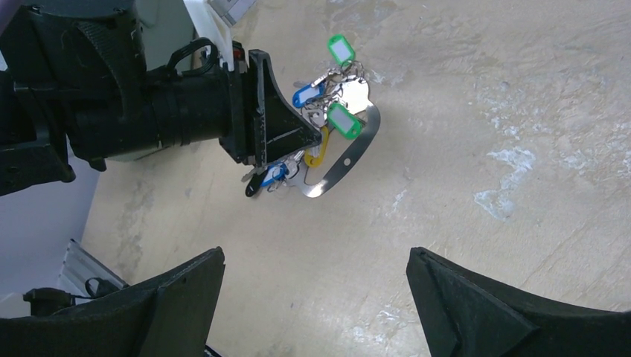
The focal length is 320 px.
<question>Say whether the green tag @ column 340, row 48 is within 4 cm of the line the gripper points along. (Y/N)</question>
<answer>Y</answer>
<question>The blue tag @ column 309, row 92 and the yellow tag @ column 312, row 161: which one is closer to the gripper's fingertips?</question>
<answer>the yellow tag</answer>
